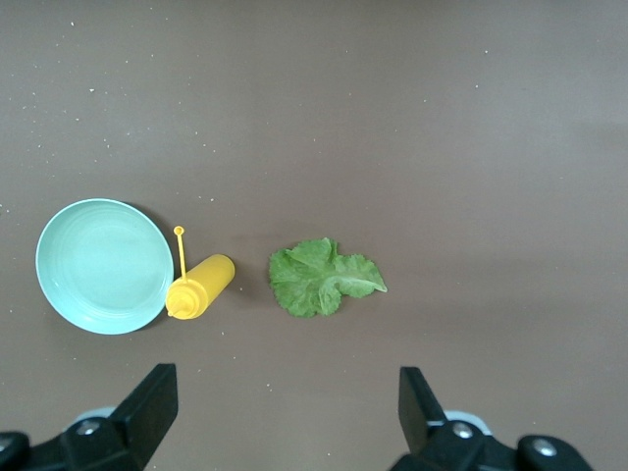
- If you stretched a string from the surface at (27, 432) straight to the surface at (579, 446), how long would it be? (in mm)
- Just about 875 millimetres.
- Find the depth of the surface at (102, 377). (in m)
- 0.589 metres, roughly.
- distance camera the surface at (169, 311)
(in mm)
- Its depth is about 411 millimetres.
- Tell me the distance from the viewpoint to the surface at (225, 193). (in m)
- Close to 0.542 metres.
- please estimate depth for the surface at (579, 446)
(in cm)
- Around 58.8 centimetres.
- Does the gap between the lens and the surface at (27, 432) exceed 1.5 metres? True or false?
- false
